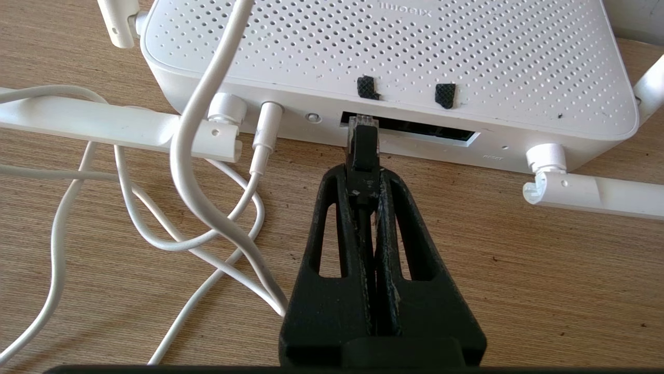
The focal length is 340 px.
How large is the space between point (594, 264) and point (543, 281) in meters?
0.026

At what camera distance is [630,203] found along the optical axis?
12.6 cm

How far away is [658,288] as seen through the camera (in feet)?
0.464

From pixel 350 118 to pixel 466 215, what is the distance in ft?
0.222

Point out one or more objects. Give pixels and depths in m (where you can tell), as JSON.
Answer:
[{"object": "router", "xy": [393, 57], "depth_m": 0.129}, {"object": "ethernet cable", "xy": [362, 148]}]

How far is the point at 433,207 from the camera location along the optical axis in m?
0.148

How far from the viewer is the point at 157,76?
123 millimetres

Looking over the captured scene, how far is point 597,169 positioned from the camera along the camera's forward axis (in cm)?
16.4

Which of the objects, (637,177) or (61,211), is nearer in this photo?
(61,211)

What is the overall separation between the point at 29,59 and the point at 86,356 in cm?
14.1

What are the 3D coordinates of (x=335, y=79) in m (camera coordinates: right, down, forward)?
(0.001, -0.041, 0.122)

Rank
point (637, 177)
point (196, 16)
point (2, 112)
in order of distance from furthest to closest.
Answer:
point (637, 177), point (196, 16), point (2, 112)

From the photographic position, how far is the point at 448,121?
0.124 meters

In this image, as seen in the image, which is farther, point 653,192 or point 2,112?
point 653,192

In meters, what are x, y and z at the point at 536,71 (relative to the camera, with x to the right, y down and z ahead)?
(0.081, -0.048, 0.132)

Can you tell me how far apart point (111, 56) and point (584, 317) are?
0.242 meters

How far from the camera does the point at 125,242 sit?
129 millimetres

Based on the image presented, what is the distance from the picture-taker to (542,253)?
14.3 centimetres
